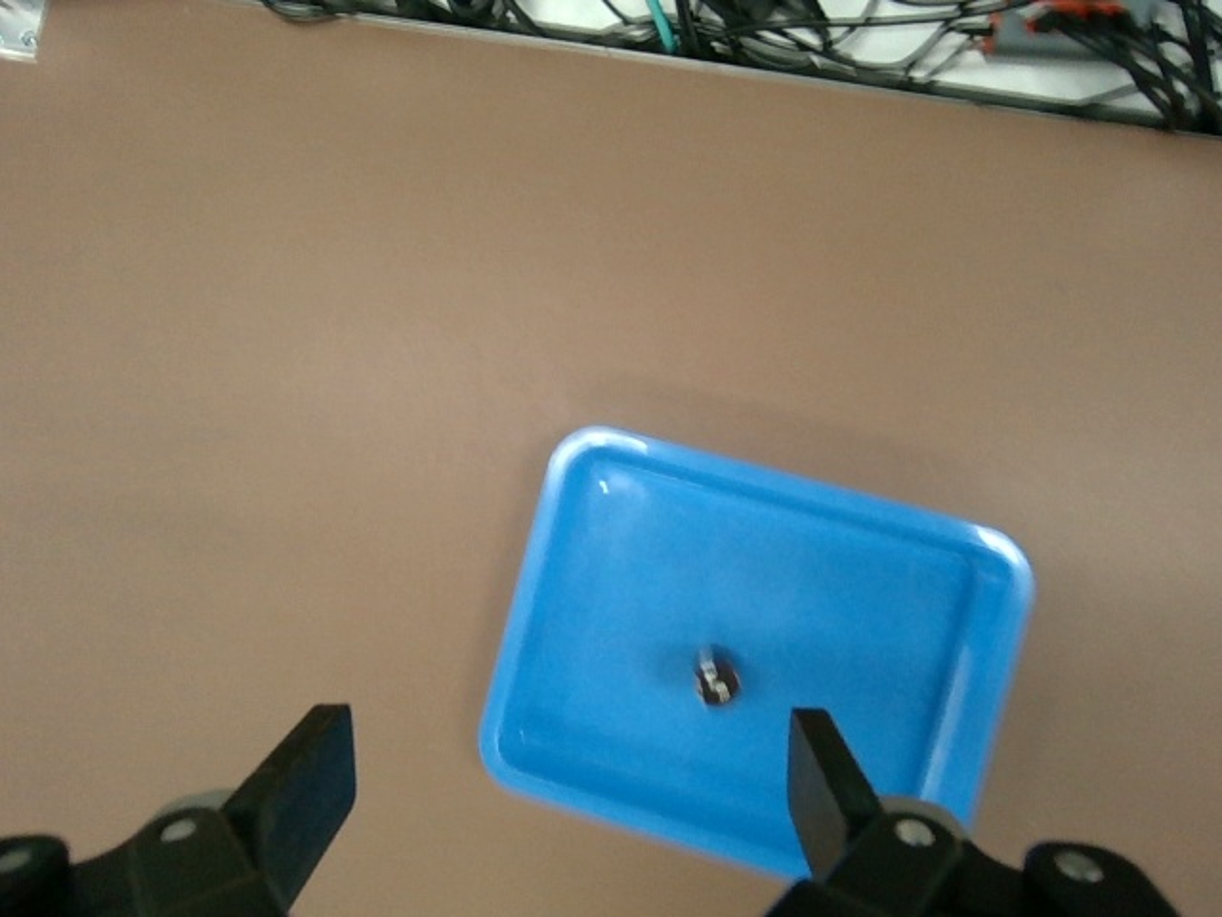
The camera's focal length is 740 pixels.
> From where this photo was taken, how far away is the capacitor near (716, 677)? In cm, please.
That's 49.6 centimetres.
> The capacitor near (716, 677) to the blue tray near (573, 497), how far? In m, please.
They're about 0.159 metres apart.
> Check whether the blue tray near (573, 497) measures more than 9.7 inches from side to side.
Yep
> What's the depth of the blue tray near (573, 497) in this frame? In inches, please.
Around 21.0 inches.
